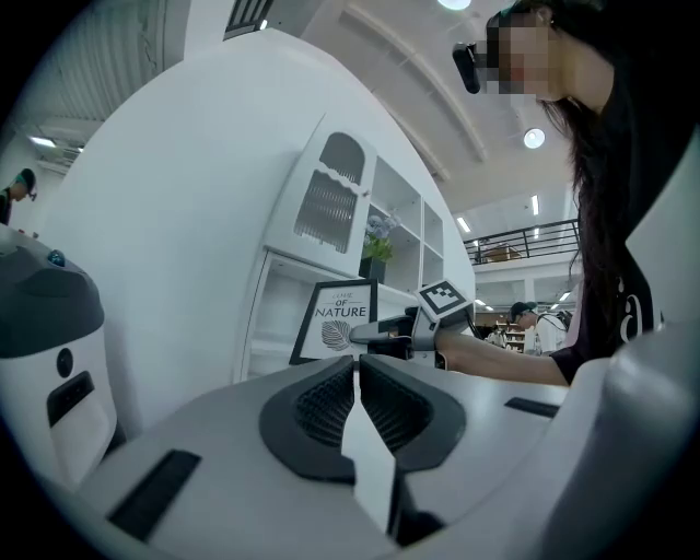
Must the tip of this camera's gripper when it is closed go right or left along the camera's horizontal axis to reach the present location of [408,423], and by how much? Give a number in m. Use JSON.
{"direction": "right", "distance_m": 0.019}

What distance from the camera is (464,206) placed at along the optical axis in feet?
15.085

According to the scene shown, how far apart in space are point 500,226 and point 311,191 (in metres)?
6.538

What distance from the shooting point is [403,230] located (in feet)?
2.538

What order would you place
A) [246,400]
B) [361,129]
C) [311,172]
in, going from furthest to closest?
[361,129], [311,172], [246,400]

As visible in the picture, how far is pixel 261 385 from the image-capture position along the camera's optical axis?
0.065 meters

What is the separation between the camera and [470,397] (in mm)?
50

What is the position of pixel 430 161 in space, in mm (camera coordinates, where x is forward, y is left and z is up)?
(4322, -2498, 3749)

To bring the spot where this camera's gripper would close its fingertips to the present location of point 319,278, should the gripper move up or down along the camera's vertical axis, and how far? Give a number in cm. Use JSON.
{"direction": "up", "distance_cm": 5.4}

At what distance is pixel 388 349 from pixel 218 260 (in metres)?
0.614

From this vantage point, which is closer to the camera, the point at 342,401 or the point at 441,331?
the point at 342,401

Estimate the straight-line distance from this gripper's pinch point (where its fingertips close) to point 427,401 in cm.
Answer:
6.0

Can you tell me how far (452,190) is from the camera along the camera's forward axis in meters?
4.731

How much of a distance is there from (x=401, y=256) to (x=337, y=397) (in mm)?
905

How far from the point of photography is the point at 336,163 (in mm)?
508

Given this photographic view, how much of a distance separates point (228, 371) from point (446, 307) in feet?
2.208

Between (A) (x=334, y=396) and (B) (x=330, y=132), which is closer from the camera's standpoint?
(A) (x=334, y=396)

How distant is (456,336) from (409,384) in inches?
7.45

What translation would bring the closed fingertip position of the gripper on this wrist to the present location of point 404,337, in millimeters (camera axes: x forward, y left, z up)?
(110, -66, -30)

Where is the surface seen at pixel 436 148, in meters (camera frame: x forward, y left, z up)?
(3.958, -2.610, 4.019)

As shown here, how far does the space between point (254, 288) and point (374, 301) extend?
0.280 meters

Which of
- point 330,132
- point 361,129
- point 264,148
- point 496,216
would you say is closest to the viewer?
point 330,132

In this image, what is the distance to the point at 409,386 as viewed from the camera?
0.066 m

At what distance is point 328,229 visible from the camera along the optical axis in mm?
471

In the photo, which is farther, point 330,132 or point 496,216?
point 496,216

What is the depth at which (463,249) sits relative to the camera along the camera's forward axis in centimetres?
210.1

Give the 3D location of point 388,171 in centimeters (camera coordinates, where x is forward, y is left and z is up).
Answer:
(78.0, -19.7, 57.5)
